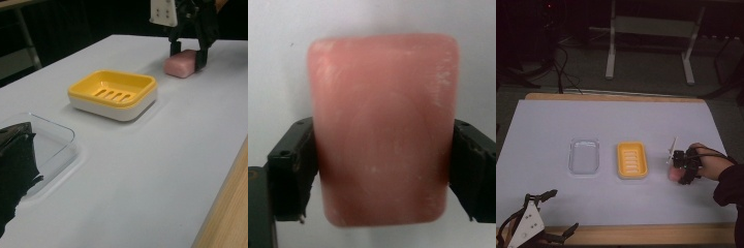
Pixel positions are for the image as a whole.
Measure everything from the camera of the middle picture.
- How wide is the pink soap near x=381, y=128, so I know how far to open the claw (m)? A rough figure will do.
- Something like 0.05 m.
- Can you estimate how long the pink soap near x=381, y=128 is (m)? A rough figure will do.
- Maybe 0.07 m.
